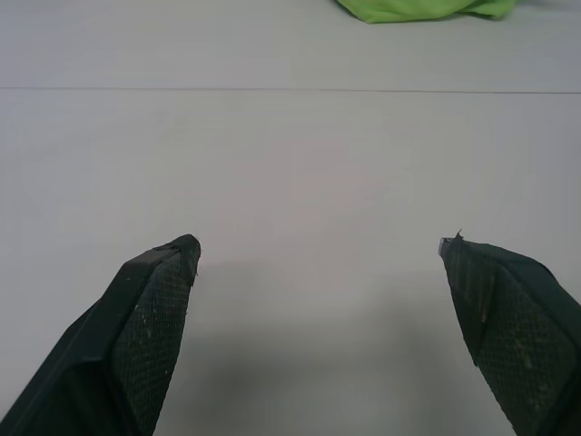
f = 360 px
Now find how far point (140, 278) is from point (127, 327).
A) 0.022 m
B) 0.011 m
B
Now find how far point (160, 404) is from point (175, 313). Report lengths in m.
0.020 m
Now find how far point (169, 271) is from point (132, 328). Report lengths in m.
0.019 m
